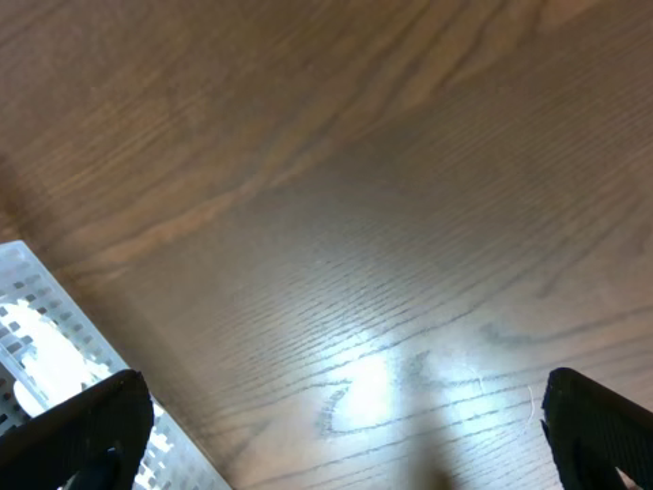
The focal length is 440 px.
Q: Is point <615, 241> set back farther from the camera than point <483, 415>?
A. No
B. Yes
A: A.
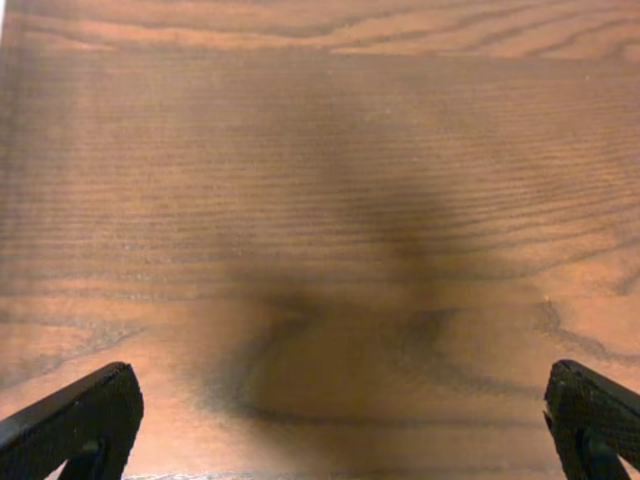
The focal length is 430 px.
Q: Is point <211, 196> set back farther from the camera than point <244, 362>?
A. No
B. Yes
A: B.
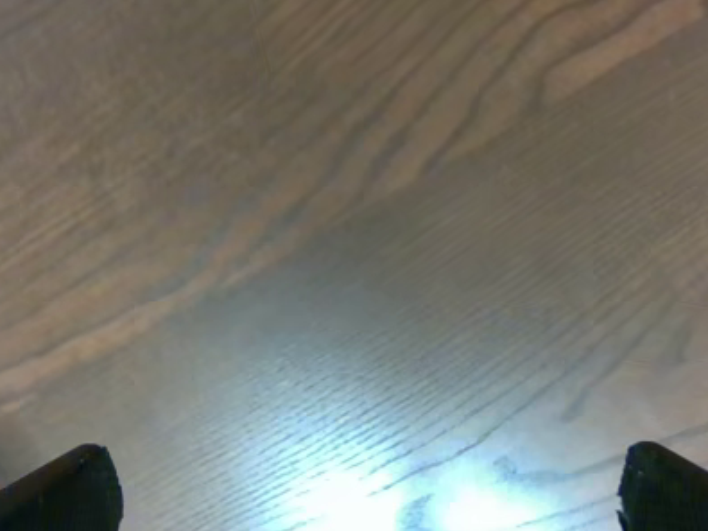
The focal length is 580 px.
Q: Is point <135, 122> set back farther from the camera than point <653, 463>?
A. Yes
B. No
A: A.
